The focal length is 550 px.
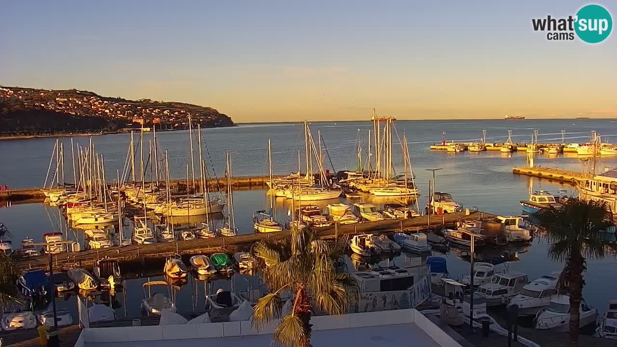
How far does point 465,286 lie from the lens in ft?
78.8

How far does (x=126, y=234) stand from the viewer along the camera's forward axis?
4197 centimetres

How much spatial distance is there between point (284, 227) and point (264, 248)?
31604 millimetres

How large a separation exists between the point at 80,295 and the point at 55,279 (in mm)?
2037

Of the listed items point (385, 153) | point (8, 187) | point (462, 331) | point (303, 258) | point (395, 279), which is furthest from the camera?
point (8, 187)

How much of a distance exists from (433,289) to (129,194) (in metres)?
40.3

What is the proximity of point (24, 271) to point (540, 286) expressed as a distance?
2422 cm

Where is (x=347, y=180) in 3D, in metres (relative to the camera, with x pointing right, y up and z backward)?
(4.61, -0.83, -65.88)

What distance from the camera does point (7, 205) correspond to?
5950 centimetres

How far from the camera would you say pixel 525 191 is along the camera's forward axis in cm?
5997

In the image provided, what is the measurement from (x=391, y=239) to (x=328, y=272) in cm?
2817

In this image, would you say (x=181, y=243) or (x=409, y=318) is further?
(x=181, y=243)

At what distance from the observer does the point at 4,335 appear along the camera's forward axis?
610 inches

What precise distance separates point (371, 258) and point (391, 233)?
4.74 m

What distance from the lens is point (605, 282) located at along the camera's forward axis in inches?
1108

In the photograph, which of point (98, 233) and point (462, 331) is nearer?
point (462, 331)

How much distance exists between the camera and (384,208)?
4856 cm

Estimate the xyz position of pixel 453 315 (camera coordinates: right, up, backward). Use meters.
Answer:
(4.25, -4.16, -16.25)

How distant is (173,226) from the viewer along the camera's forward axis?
44.7m

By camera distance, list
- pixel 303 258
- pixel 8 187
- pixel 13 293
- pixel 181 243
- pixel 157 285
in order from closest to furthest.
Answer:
pixel 303 258 → pixel 13 293 → pixel 157 285 → pixel 181 243 → pixel 8 187

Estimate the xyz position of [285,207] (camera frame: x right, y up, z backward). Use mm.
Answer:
(-2228, -3354, -53906)

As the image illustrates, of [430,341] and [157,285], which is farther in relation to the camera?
[157,285]

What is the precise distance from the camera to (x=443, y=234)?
37.3 m
